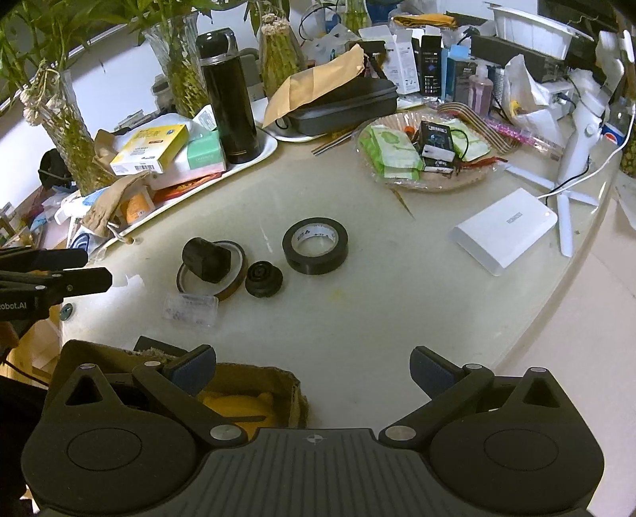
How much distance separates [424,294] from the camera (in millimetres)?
293

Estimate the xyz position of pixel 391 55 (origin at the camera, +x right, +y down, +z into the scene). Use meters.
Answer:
(0.175, -0.498, 0.521)

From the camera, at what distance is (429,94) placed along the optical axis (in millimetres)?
579

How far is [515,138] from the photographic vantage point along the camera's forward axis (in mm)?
427

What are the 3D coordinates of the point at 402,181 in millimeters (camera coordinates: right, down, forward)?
(121, -129, 381)

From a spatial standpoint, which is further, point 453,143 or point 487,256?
point 453,143

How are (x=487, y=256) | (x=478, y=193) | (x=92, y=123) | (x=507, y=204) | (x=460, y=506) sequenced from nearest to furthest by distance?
(x=460, y=506) < (x=487, y=256) < (x=507, y=204) < (x=478, y=193) < (x=92, y=123)

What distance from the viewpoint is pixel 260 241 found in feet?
1.205

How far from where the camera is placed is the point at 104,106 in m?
0.722

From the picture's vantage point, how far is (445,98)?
560 millimetres

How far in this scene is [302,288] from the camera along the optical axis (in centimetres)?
31.6

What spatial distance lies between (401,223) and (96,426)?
1.185 feet

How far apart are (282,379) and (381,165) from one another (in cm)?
31.7

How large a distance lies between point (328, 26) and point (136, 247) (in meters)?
1.133

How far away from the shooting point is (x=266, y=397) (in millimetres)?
212

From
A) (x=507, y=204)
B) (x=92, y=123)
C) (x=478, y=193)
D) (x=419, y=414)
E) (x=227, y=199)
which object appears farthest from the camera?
(x=92, y=123)

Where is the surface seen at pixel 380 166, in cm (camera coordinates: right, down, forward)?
(9.1, -15.1, 38.6)

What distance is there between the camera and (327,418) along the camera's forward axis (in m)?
0.231

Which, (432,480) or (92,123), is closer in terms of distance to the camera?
(432,480)

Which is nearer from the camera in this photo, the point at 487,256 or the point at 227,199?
the point at 487,256

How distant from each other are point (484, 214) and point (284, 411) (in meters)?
0.314

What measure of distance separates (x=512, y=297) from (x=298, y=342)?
0.772 feet

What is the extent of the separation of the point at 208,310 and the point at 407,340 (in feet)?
0.671
